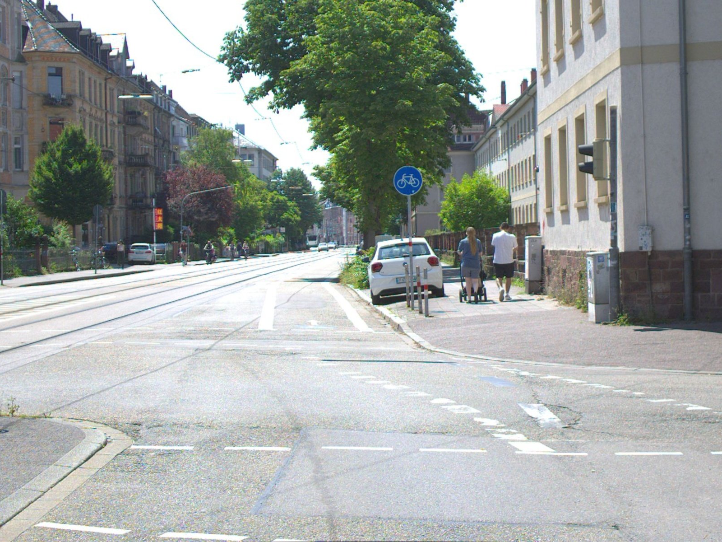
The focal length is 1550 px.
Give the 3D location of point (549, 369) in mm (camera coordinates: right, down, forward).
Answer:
(2294, 1184, 18751)

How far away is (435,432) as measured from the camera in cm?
1240

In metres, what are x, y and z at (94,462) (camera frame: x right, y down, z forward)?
(-1.81, 1.29, 10.55)

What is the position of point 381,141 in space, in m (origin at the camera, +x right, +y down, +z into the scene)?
(0.70, -4.40, 52.73)

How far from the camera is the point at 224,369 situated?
18057mm

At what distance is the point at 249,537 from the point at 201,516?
679 mm

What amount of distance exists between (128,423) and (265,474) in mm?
2567

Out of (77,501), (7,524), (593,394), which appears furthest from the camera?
(593,394)

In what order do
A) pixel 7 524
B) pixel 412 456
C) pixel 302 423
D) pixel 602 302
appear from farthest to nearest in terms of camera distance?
pixel 602 302
pixel 302 423
pixel 412 456
pixel 7 524

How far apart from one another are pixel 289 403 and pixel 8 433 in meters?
3.19

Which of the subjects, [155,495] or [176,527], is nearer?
[176,527]

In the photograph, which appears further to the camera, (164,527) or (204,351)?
(204,351)

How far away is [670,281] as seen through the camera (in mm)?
23024

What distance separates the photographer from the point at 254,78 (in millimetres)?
60911

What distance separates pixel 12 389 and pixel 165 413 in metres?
3.10

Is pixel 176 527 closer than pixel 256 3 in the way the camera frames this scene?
Yes

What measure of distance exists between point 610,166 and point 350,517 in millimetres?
15433

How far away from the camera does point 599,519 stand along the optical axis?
873 centimetres

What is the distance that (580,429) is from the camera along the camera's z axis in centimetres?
1274

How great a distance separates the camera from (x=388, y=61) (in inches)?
2030

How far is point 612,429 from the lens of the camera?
495 inches

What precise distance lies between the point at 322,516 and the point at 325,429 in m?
3.63

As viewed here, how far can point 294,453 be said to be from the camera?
11105 millimetres
